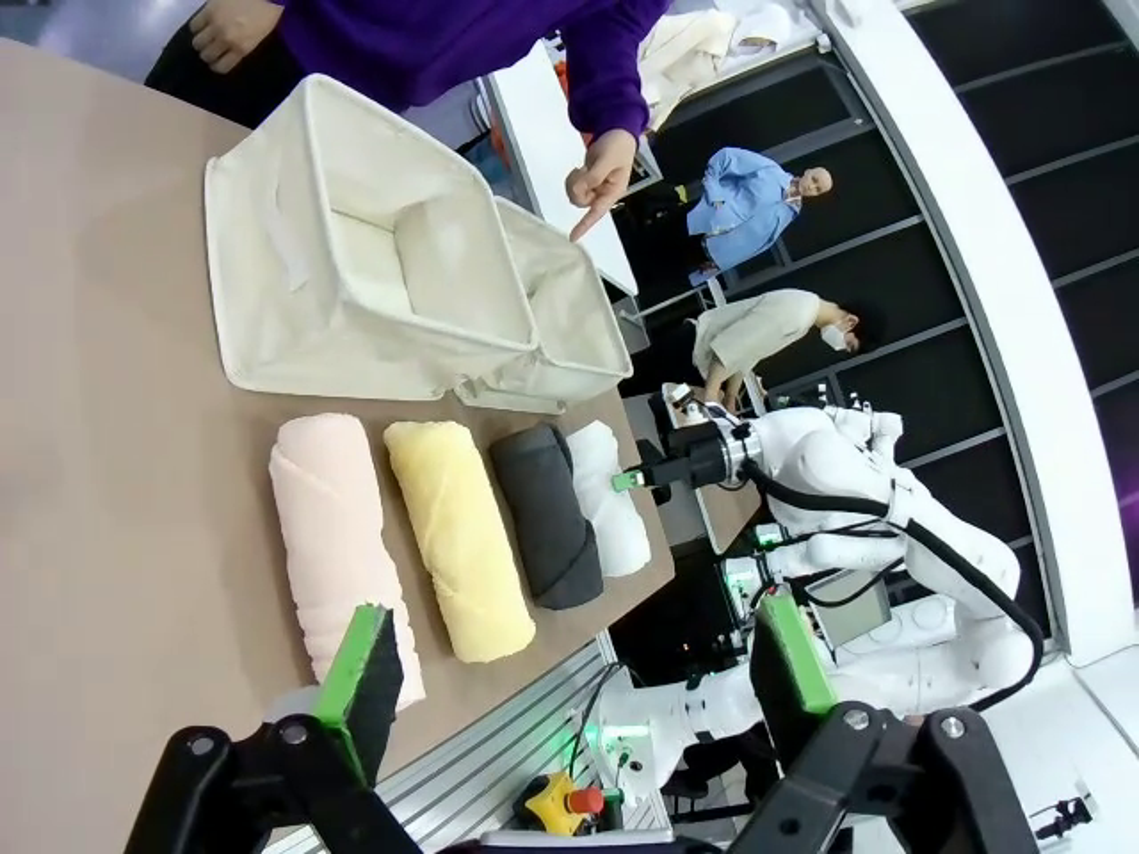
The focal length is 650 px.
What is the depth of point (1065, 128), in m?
3.02
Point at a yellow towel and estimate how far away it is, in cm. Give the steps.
Position in the image: (436, 461)
Edges: (425, 423), (501, 657)
Apparent span = √((501 − 425)² + (657 − 423)²) = 246 px
Actual span ≈ 21.3 cm
Distance = focal length × actual span / apparent span = 650 × 21.3 / 246 = 56.3 cm
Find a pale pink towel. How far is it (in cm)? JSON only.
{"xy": [323, 470], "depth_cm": 42.1}
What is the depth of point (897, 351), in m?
3.86
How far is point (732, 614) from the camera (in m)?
1.96
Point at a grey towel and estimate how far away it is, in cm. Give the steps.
Position in the image: (531, 461)
Edges: (523, 431), (575, 605)
Apparent span = √((575 − 523)² + (605 − 431)²) = 182 px
Actual span ≈ 20.3 cm
Distance = focal length × actual span / apparent span = 650 × 20.3 / 182 = 72.5 cm
